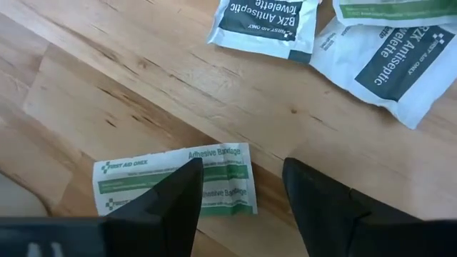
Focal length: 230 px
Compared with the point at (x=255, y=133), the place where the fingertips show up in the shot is lower.
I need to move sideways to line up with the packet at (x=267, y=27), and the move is 0.2 inches to the right.
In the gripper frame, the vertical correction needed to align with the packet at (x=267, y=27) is 2.5 inches up.
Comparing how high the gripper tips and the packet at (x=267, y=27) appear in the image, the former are lower.
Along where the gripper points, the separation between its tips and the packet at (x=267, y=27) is 0.4 inches.
